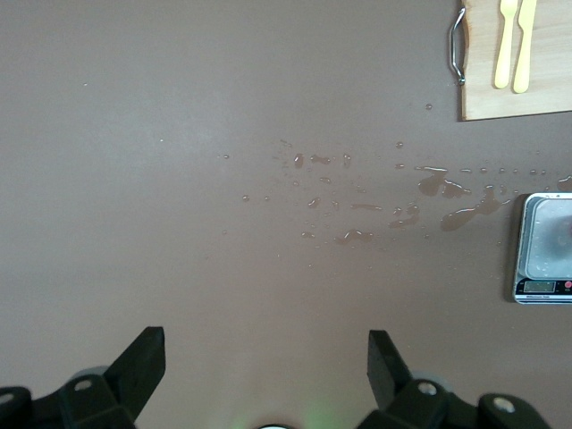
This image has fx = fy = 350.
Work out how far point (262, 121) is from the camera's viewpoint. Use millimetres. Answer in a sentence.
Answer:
The distance from the camera to point (262, 121) is 594 mm.
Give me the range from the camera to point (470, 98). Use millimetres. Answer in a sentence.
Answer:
The estimated depth of point (470, 98) from the camera is 567 mm.
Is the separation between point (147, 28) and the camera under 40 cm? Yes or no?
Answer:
no
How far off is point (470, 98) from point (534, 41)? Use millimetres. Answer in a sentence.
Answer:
As the crow flies, point (534, 41) to point (470, 98) is 125 mm.
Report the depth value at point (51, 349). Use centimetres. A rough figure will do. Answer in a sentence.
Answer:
Point (51, 349) is at a depth of 69 cm.
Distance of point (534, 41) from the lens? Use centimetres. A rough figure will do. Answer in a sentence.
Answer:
Measured from the camera, point (534, 41) is 55 cm away.
